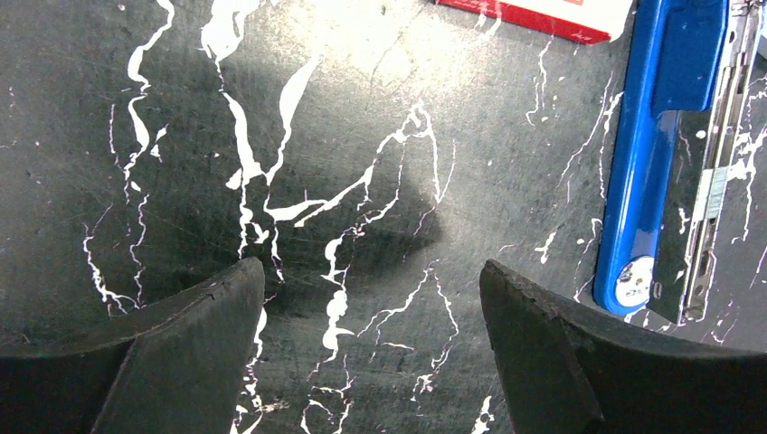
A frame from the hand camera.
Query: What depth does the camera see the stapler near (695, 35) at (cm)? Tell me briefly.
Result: 14.2 centimetres, roughly.
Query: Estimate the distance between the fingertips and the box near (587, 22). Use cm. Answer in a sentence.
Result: That's about 11.7 centimetres.
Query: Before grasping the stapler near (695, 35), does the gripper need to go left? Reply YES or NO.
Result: NO
